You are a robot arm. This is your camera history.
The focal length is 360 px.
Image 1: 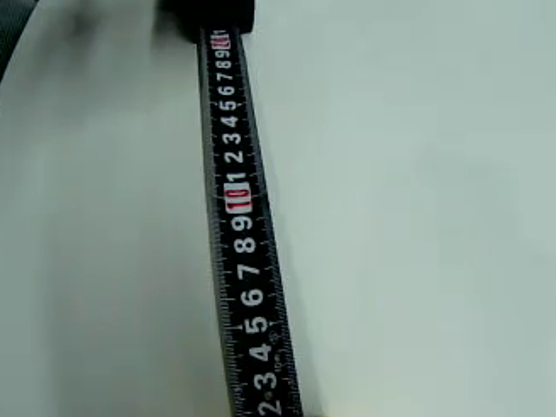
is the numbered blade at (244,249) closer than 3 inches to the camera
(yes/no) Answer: No.
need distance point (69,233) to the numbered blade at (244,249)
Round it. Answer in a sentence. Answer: The distance of point (69,233) from the numbered blade at (244,249) is about 4 inches.
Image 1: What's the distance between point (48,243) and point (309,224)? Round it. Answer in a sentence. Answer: The distance separating point (48,243) and point (309,224) is roughly 5 inches.
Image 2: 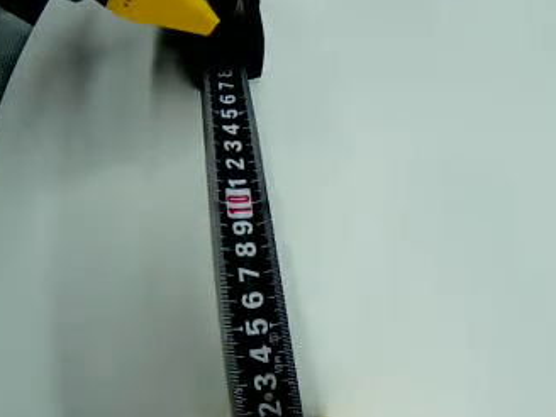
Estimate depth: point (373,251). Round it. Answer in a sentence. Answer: Looking through the camera, point (373,251) is about 6 inches away.
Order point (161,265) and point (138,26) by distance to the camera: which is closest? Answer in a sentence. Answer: Looking at point (161,265) and point (138,26), what sits nearer the lens is point (161,265).
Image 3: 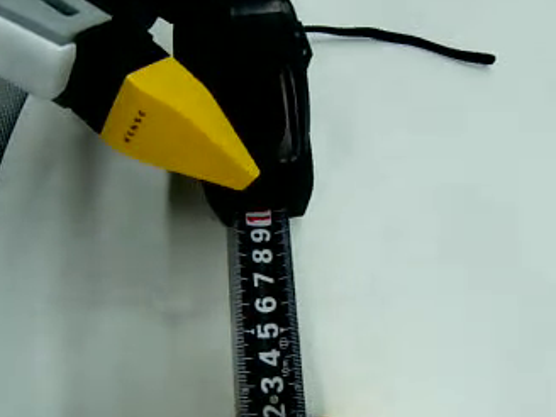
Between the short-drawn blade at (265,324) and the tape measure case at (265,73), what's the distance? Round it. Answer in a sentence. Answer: A straight line from the short-drawn blade at (265,324) to the tape measure case at (265,73) would be 3 inches long.
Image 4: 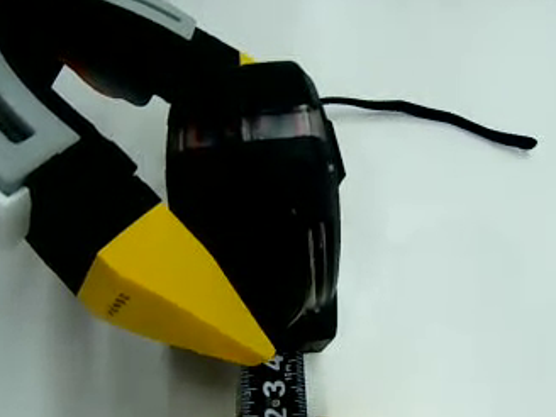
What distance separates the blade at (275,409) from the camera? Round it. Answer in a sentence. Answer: In camera coordinates, the blade at (275,409) has a depth of 4 inches.
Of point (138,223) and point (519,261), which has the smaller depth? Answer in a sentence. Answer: Between point (138,223) and point (519,261), the one that comes first in depth is point (138,223).
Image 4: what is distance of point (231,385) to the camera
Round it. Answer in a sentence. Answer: The distance from the camera to point (231,385) is 5 inches.
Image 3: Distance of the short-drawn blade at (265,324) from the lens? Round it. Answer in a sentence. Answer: The short-drawn blade at (265,324) sits 5 inches from the camera.
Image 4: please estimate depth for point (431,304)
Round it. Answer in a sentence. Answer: From where the picture was taken, point (431,304) is about 5 inches away.
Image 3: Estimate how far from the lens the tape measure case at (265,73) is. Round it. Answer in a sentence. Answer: Seen from the camera, the tape measure case at (265,73) lies at a depth of 4 inches.
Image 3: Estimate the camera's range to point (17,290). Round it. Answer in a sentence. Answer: Point (17,290) sits 6 inches from the camera.
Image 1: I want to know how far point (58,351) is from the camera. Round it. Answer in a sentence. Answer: The distance from the camera to point (58,351) is 5 inches.
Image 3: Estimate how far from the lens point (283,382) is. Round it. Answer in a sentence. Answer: Looking through the camera, point (283,382) is about 4 inches away.
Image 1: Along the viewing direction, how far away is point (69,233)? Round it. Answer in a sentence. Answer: Along the camera's viewing axis, point (69,233) is 6 inches out.
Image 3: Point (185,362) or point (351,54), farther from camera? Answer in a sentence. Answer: Comparing how far point (185,362) and point (351,54) are from the camera, the farther is point (351,54).
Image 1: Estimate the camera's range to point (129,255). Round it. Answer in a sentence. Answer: The camera sees point (129,255) at a depth of 6 inches.
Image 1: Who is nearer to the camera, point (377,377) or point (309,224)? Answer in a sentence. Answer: Between point (377,377) and point (309,224), the one more in the foreground is point (377,377).
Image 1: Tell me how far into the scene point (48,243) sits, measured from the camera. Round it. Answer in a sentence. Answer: The range from the camera to point (48,243) is 6 inches.
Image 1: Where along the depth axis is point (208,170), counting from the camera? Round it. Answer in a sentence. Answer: The depth at point (208,170) is 6 inches.
